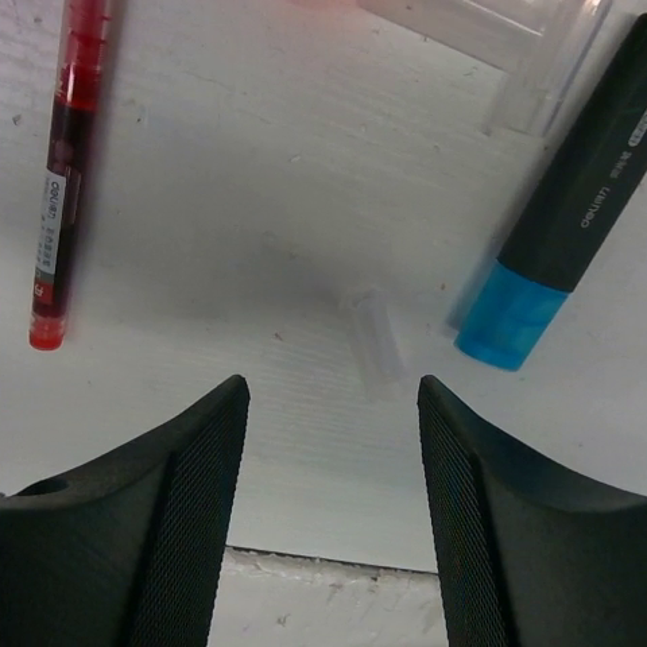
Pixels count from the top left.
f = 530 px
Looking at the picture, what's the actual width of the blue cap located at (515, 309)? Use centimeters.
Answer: approximately 2.3 cm
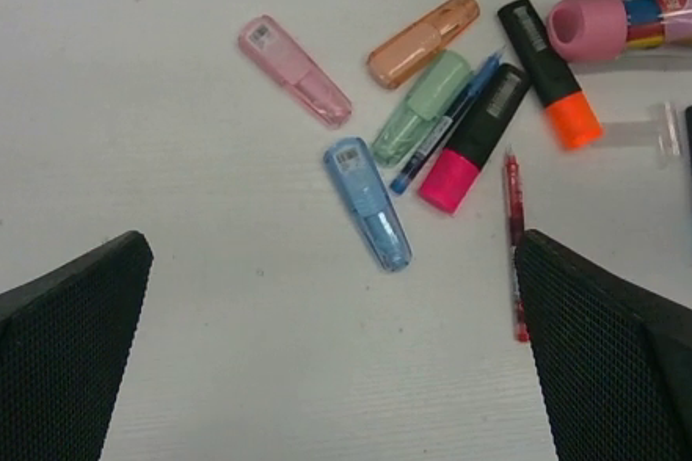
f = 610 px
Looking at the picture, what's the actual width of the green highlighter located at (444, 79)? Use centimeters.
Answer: approximately 2.4 cm
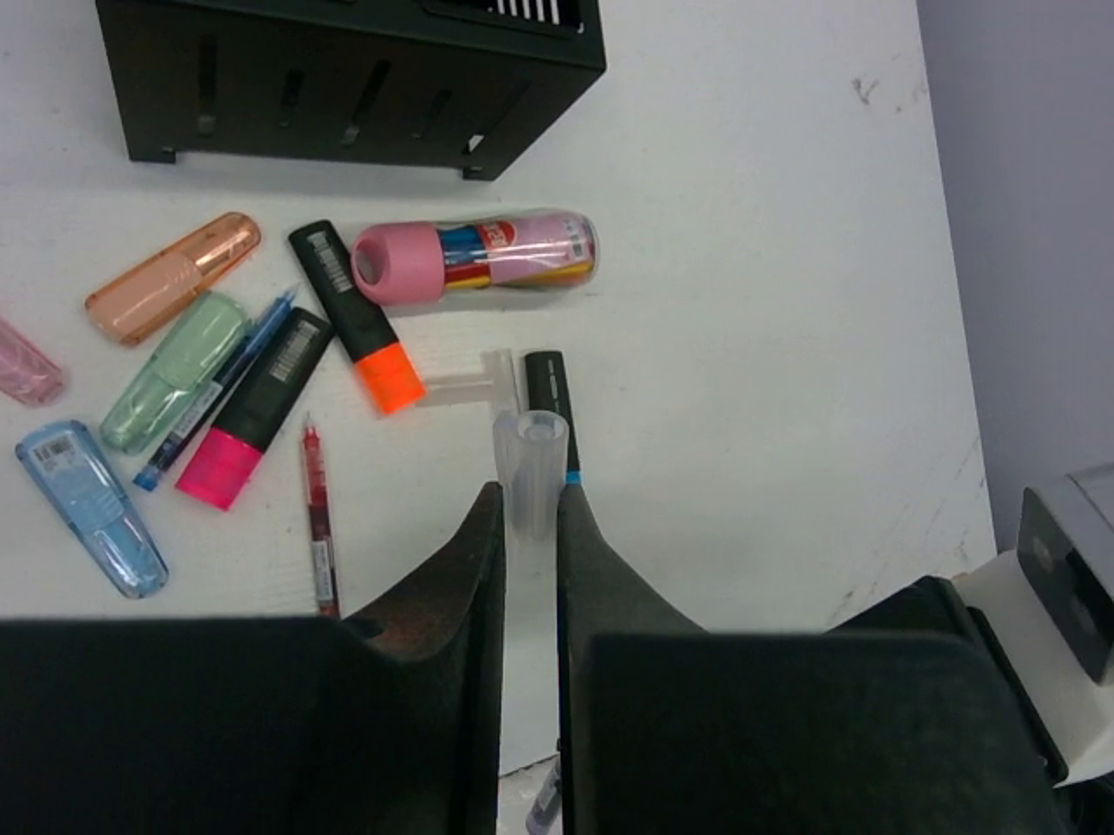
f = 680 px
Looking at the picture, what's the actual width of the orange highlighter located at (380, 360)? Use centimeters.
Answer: approximately 2.5 cm
